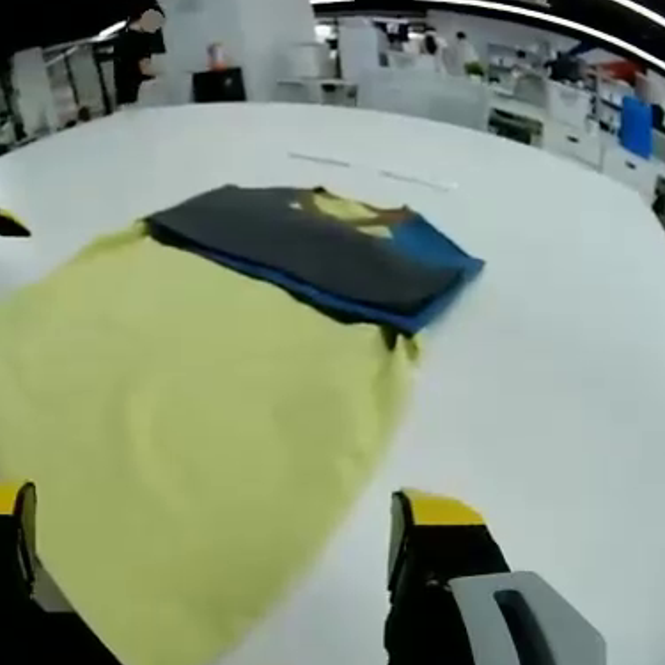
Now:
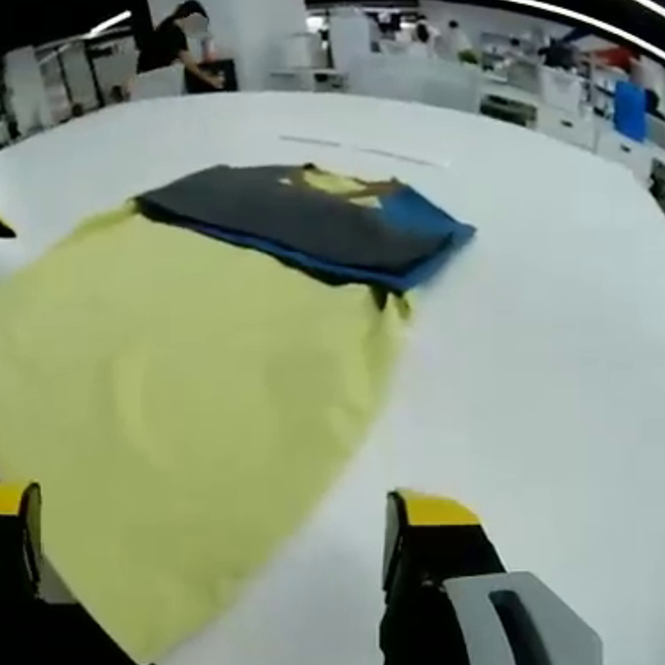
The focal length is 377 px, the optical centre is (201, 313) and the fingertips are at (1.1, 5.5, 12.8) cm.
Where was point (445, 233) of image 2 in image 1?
[456, 268]
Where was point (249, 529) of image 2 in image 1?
[257, 565]
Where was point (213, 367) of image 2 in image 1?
[224, 405]
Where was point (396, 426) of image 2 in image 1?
[401, 468]
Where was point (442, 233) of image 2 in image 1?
[452, 268]
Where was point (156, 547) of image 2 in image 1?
[168, 581]
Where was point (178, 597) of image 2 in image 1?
[188, 628]
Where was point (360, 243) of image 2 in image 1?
[371, 278]
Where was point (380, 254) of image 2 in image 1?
[390, 291]
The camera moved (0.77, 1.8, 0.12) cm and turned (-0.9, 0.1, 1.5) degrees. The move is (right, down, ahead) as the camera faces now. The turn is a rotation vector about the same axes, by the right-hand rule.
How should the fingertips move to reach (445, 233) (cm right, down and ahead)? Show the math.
Match in image 1: (456, 268)
Lens distortion: too large to triangulate
Estimated depth ≈ 25.9 cm
Right of the camera ≈ 20.2 cm
Down from the camera ≈ -6.6 cm
From the fingertips = (right, down, depth) - fingertips = (20.2, -6.6, 25.9) - (1.1, 5.5, 12.8) = (19.1, -12.1, 13.1) cm
Would closing now pinch that exact spot? no
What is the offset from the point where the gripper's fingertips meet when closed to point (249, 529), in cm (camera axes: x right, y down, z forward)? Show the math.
Match in image 1: (257, 565)
Lens distortion: too large to triangulate
Estimated depth ≈ 13.3 cm
Right of the camera ≈ 1.9 cm
Down from the camera ≈ 8.7 cm
From the fingertips = (right, down, depth) - fingertips = (1.9, 8.7, 13.3) - (1.1, 5.5, 12.8) = (0.8, 3.2, 0.5) cm
Would closing now pinch that exact spot? no
